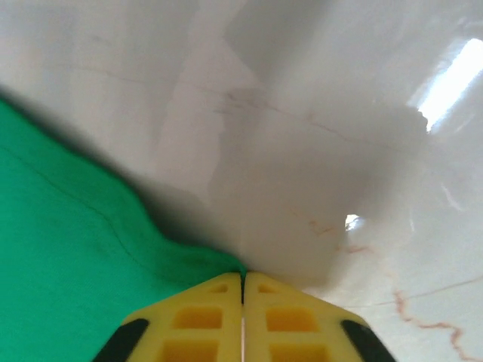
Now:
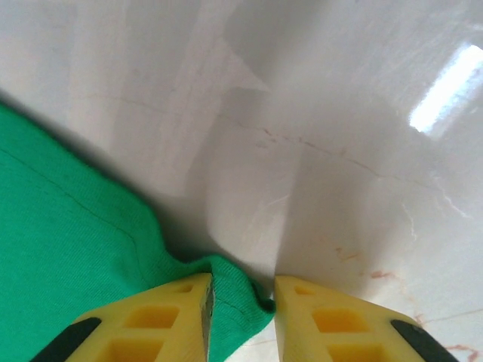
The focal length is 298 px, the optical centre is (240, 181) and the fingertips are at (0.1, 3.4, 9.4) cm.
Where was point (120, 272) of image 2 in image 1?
[96, 254]
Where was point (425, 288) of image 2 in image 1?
[403, 262]
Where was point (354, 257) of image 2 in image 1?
[329, 231]
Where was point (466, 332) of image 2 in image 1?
[450, 308]
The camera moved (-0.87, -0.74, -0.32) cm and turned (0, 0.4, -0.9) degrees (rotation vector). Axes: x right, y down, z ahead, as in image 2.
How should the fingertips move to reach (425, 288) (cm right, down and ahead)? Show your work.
In image 1: (403, 262)
Lens distortion: small
With the camera's turn undone = (403, 262) rotated by (0, -0.4, 0.9) degrees = (399, 264)
Disparity in x = 399 - 425 = -26 px
Pixels from centre = 399 - 240 = 159 px
Depth = (focal length * move right - pixels from centre * move ahead) / disparity = (298 * (-0.87) - 159 * (-0.32)) / (-26) = (-259.26 - (-50.88)) / (-26) = -208.38 / (-26) = 8.0 cm
Right of the camera = (x - centre x) * depth / focal length = (425 - 240) * 8.0 / 298 = 5.0 cm
Down from the camera = (y - centre y) * depth / focal length = (288 - 181) * 8.0 / 298 = 2.9 cm
From the fingertips = (right, down, depth) - fingertips = (5.0, 2.9, 8.0) - (0.1, 3.4, 9.4) = (4.9, -0.5, -1.4) cm
Between the fingers? maybe
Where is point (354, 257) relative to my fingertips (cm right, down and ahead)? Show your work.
In image 1: (329, 231)
Lens distortion: small
With the camera's turn undone = (329, 231) rotated by (0, -0.4, 0.9) degrees = (326, 232)
Disparity in x = 326 - 354 = -28 px
Pixels from centre = 326 - 240 = 86 px
Depth = (focal length * move right - pixels from centre * move ahead) / disparity = (298 * (-0.87) - 86 * (-0.32)) / (-28) = (-259.26 - (-27.52)) / (-28) = -231.74 / (-28) = 8.3 cm
Right of the camera = (x - centre x) * depth / focal length = (354 - 240) * 8.3 / 298 = 3.2 cm
Down from the camera = (y - centre y) * depth / focal length = (257 - 181) * 8.3 / 298 = 2.1 cm
From the fingertips = (right, down, depth) - fingertips = (3.2, 2.1, 8.3) - (0.1, 3.4, 9.4) = (3.1, -1.3, -1.1) cm
Between the fingers? maybe
